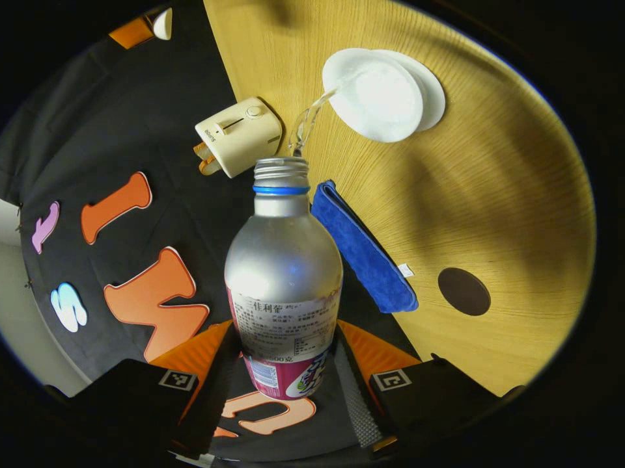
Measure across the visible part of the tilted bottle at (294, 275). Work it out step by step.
Physical span ≈ 5.7 cm
Opposite edges: (227, 291), (342, 265)
Span in the image = √((342 - 227)² + (291 - 265)²) = 118 px
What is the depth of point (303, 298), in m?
0.084
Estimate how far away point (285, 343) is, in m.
0.090
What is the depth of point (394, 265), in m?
0.332
